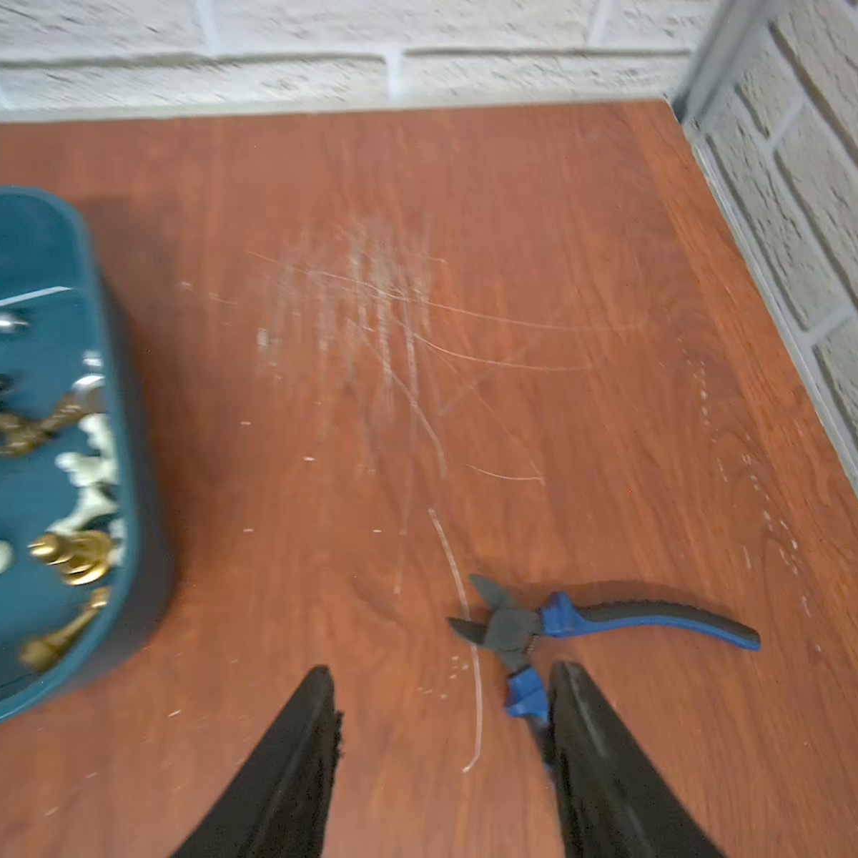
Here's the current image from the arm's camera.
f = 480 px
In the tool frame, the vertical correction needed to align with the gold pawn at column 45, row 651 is 9.7 cm down.
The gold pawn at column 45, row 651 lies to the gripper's left.
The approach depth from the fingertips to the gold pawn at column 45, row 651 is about 8.9 cm.
